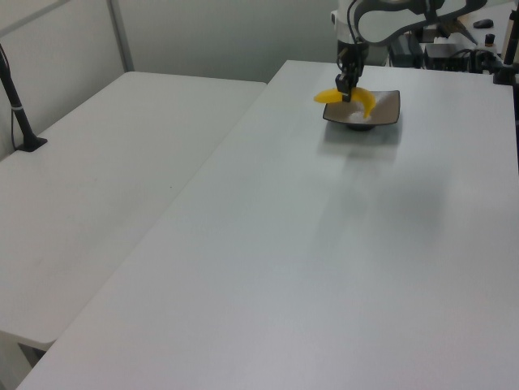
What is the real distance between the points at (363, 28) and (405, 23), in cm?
8.4
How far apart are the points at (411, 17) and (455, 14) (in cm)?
7.9
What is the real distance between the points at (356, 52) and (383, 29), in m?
0.185
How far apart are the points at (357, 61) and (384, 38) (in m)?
0.188
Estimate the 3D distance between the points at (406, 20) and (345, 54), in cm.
23.6
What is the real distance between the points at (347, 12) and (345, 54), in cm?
10.7
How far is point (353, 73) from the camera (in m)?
1.234
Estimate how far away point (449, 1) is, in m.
0.912
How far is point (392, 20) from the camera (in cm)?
97.6
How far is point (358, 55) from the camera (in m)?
1.184
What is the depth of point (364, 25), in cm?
100.3
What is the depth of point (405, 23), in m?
0.973
